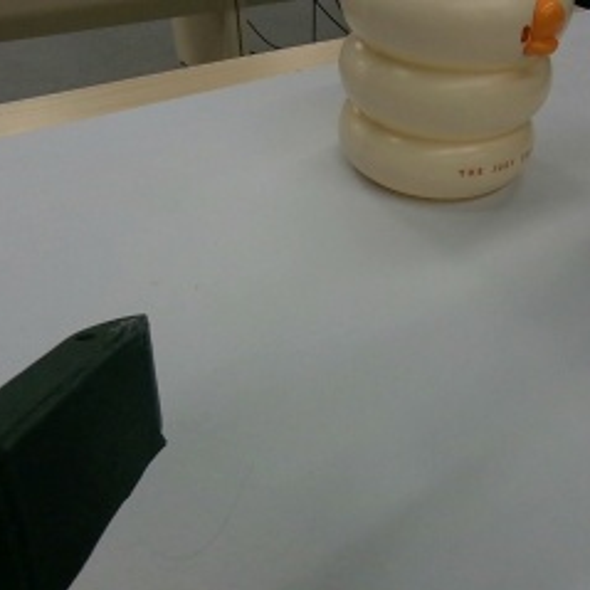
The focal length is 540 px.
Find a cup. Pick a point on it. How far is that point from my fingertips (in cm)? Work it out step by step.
Where the fingertips would meet: pixel (410, 331), depth ≈ 11.4 cm
Cup: pixel (448, 112), depth ≈ 23.3 cm
Forward = object depth − fingertip depth = 23.3 − 11.4 = 11.9 cm
Right of the fingertips ≈ 2.7 cm
Down from the fingertips ≈ -8.8 cm
Total distance = √(forward² + right² + down²) = √(11.9² + 2.7² + (-8.8)²) = 15.0 cm
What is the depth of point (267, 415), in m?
0.18
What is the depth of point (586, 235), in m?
0.26
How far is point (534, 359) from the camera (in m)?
0.20
